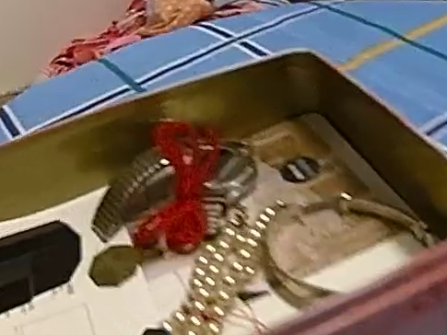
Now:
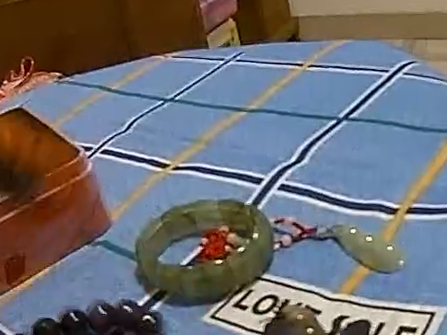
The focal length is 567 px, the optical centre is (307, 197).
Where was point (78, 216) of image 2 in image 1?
out of view
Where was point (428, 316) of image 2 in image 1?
out of view
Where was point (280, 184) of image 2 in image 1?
out of view
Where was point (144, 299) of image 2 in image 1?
out of view
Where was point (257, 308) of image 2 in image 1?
out of view
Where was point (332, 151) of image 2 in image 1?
out of view
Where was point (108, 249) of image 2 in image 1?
out of view
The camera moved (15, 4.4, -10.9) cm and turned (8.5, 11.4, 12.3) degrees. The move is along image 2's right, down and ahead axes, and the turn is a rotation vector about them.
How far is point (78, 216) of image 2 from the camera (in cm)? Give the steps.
In image 1: out of view, so can't triangulate
Depth ≈ 29.2 cm
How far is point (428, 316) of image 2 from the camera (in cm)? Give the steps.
In image 1: out of view, so can't triangulate
Depth ≈ 21.0 cm
